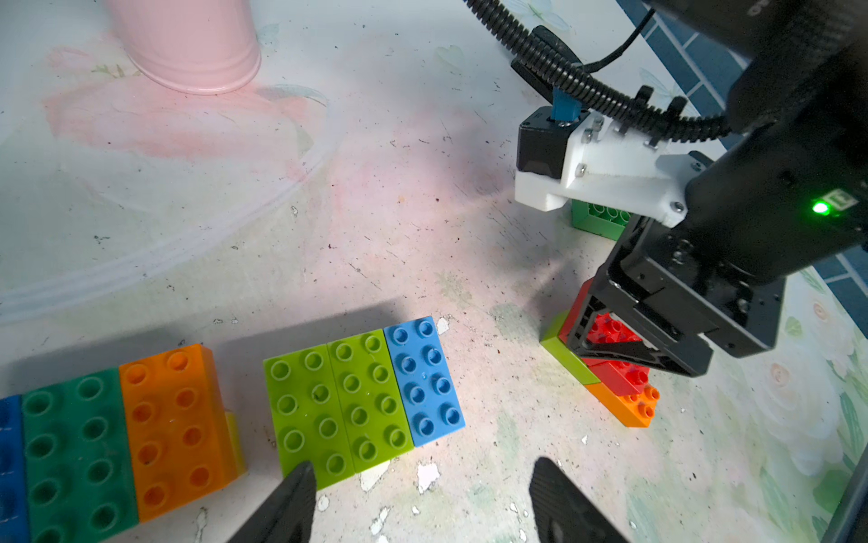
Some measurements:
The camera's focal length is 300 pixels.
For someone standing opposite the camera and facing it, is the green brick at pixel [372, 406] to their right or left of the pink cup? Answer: left
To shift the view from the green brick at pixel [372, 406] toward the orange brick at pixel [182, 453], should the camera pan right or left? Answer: left
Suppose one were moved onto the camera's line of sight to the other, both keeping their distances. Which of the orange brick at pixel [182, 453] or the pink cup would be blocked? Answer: the pink cup
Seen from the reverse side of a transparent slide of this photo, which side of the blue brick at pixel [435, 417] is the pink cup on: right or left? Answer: right
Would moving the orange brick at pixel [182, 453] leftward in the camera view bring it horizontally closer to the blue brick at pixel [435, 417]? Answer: no
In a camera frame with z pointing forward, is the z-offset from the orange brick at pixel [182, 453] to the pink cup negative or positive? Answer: positive
